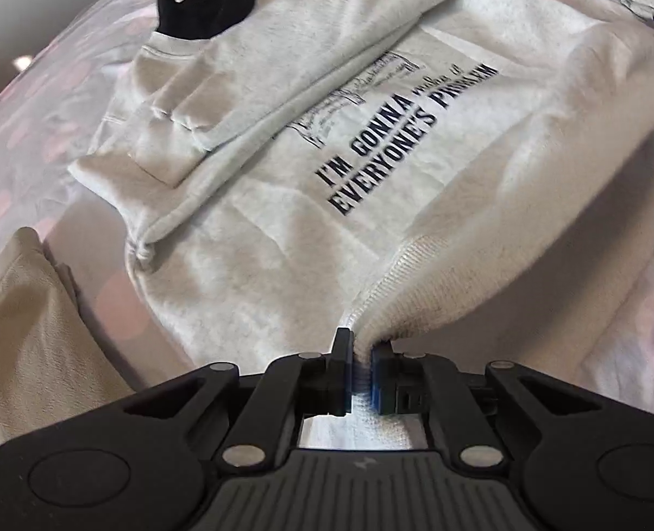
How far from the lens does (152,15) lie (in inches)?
21.99

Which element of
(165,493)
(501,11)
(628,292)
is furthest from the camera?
(501,11)

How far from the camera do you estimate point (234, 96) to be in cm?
36.1

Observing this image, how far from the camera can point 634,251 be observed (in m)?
0.214

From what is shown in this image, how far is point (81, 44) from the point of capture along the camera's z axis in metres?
0.622

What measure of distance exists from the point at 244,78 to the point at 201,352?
0.865 feet

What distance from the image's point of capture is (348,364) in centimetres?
10.8

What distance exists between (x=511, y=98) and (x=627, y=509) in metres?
0.318

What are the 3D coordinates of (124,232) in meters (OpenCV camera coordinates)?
(-0.197, -0.029, 0.359)

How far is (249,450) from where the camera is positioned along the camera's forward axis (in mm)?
64

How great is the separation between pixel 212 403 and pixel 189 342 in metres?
0.222

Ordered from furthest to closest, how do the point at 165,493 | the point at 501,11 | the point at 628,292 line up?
the point at 501,11, the point at 628,292, the point at 165,493

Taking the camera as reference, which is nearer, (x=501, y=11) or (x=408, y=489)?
(x=408, y=489)

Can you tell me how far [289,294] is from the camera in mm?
277

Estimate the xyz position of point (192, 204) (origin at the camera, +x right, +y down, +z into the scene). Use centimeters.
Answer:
(-11.4, -5.0, 32.6)

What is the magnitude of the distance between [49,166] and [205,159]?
310mm

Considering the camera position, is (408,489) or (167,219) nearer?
(408,489)

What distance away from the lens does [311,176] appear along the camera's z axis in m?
0.307

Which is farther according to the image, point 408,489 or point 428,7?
point 428,7

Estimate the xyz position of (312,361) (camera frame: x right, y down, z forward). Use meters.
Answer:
(-0.004, 0.025, 0.105)

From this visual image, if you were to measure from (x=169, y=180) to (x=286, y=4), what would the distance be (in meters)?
0.240

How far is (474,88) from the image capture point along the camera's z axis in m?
0.301

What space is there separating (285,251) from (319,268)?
3.0cm
